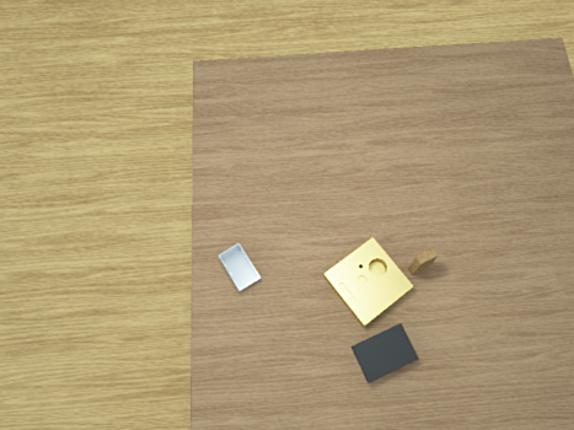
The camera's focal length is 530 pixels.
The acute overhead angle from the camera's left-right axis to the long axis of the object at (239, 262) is 58°.
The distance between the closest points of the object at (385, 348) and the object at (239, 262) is 19.2 centimeters.
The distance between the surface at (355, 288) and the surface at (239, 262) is 21.3 centimeters.
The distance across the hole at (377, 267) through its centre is 3.2 centimeters.
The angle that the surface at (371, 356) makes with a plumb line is 90°.
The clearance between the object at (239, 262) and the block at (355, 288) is 11.0 centimeters.
